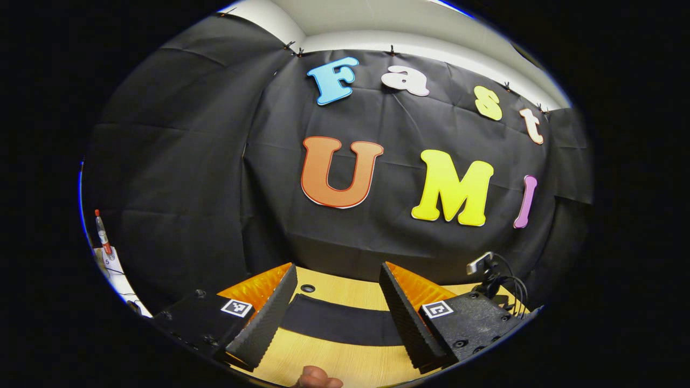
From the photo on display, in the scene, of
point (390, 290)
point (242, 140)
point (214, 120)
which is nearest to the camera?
point (390, 290)

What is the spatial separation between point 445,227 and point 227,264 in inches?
35.90

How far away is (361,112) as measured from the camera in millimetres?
644

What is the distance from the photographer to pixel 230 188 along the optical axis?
613 millimetres

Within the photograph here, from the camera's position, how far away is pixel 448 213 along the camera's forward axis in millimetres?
557

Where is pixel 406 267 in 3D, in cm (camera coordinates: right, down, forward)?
(24.2, 30.5, 58.2)

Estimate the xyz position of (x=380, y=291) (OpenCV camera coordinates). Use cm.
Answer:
(13.4, 39.2, 53.6)

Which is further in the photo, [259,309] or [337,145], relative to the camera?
[337,145]

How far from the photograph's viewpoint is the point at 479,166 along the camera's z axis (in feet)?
1.747

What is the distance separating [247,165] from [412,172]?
67.2cm

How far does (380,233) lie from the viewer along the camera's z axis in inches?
23.38

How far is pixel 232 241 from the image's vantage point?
2.018 ft

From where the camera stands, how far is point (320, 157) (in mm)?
641

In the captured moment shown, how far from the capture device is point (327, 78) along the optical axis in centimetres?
68.4

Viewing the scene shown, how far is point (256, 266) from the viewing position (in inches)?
26.77

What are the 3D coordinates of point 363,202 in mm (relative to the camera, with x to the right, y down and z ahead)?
(70, 21, 604)

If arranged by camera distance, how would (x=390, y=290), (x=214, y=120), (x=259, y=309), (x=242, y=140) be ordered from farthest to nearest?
1. (x=242, y=140)
2. (x=214, y=120)
3. (x=390, y=290)
4. (x=259, y=309)

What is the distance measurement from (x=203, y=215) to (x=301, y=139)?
536mm

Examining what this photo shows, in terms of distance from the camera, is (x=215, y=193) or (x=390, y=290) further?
(x=215, y=193)

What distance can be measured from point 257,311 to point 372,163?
606 millimetres

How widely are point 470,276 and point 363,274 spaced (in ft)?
1.654

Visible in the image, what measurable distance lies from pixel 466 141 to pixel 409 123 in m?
0.266

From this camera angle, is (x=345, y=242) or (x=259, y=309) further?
(x=345, y=242)
